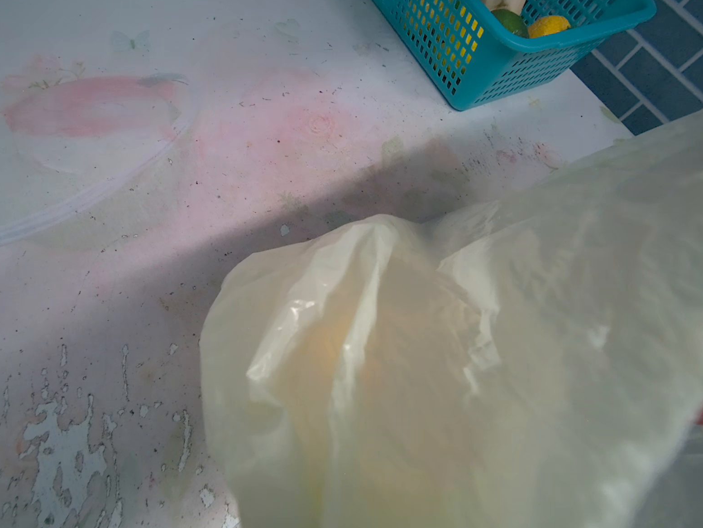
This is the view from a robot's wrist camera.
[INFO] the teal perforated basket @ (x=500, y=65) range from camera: 0.372m
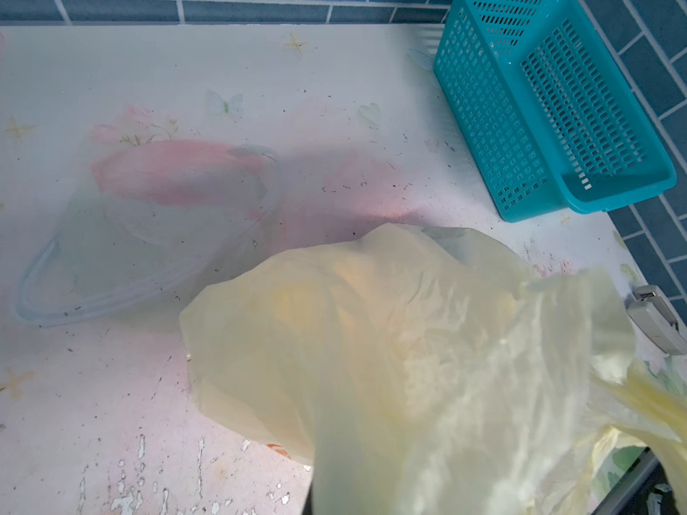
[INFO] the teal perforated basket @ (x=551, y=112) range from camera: 0.568m
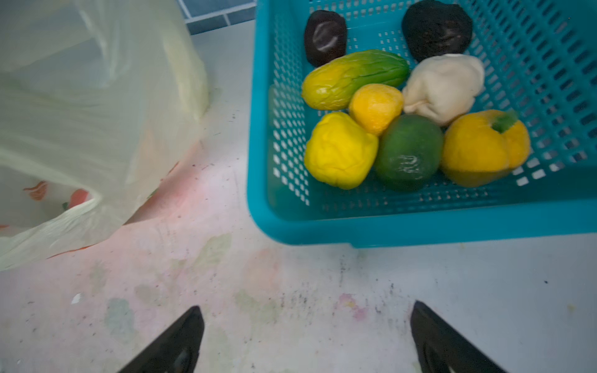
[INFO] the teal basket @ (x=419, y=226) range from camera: 0.116m
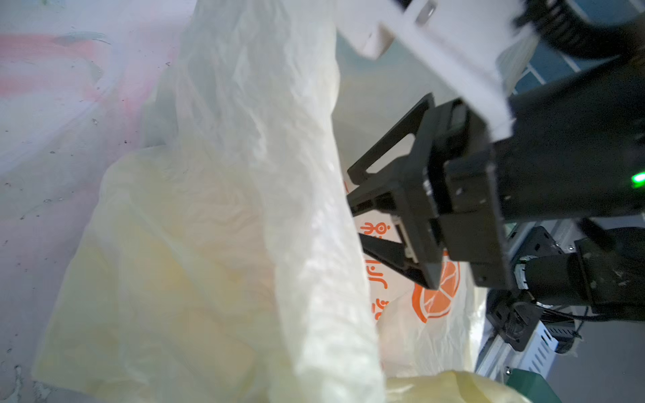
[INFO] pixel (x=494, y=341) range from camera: 0.302m
